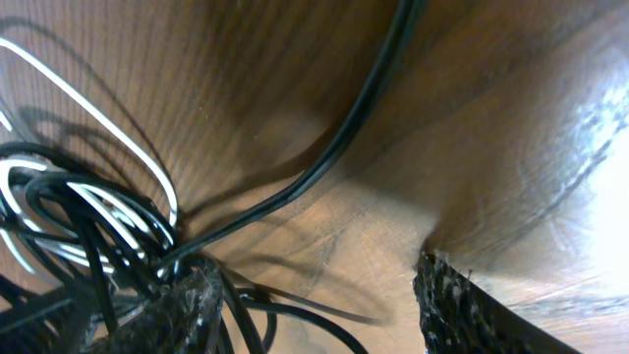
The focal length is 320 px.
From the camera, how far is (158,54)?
0.312 feet

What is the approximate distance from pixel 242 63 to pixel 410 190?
0.182 ft

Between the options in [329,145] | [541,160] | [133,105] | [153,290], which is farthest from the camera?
[153,290]

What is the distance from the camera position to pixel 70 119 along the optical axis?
0.450 feet

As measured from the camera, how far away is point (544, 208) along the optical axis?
0.071 metres

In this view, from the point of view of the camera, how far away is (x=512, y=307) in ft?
0.296

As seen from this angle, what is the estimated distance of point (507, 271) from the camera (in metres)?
0.084

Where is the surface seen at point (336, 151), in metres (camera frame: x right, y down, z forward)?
(0.007, -0.006, 0.086)

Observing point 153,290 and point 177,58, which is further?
point 153,290

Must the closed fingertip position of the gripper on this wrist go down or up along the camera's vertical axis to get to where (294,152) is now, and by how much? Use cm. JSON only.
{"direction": "up", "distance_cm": 4.2}

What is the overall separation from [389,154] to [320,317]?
8.7cm

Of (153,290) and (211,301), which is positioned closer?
(211,301)

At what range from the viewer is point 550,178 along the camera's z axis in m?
0.067

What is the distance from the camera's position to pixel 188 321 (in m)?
0.077

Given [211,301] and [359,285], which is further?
[359,285]

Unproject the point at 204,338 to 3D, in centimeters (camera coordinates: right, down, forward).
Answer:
(-2.9, 4.4, 8.6)

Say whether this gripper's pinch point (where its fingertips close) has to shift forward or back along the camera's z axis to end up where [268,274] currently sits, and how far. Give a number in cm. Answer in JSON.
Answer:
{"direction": "forward", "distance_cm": 4.2}

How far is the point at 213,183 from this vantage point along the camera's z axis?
118 mm

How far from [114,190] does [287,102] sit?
97mm

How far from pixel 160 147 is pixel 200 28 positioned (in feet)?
0.177

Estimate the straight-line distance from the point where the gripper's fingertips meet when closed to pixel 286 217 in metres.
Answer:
0.027

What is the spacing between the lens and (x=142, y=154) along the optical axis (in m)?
0.128

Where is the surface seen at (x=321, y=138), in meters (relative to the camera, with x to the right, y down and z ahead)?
(0.003, -0.010, 0.087)

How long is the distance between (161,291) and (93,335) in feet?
0.289

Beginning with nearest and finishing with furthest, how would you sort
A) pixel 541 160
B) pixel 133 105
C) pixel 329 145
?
pixel 541 160 → pixel 329 145 → pixel 133 105

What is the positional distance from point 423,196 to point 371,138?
0.020m

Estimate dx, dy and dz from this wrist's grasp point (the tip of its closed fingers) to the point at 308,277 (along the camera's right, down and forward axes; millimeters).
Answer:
(-1, 5, 31)
